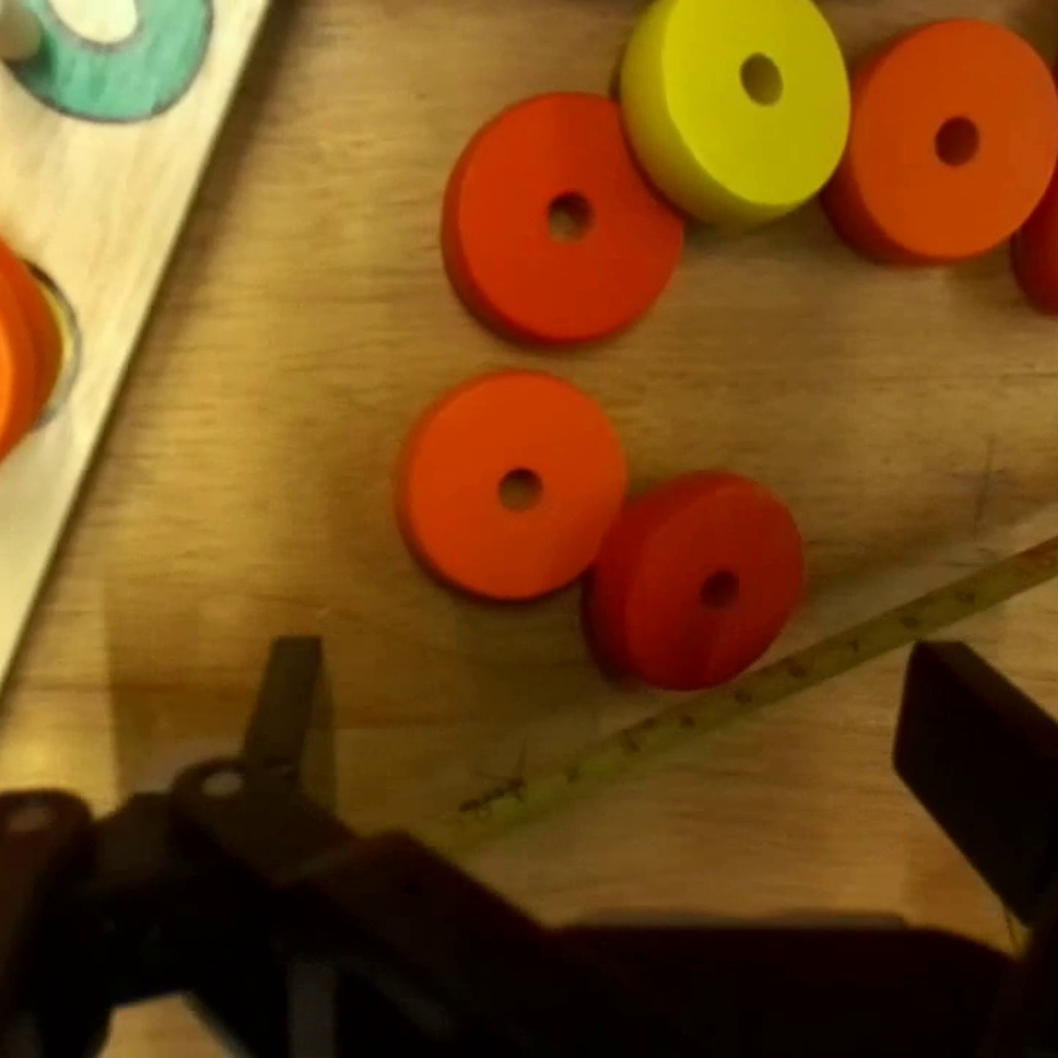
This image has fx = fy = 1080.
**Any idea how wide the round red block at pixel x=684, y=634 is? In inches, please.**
Best guess: 1.3 in.

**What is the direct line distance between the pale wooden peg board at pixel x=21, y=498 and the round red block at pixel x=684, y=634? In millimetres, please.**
My estimate is 102 mm.

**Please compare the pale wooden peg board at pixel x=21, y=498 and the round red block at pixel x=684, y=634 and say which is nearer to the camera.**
The pale wooden peg board is in front.

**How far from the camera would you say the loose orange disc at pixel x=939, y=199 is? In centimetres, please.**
About 16.8 cm.

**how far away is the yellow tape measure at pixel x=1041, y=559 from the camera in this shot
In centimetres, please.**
18.4 cm, roughly.

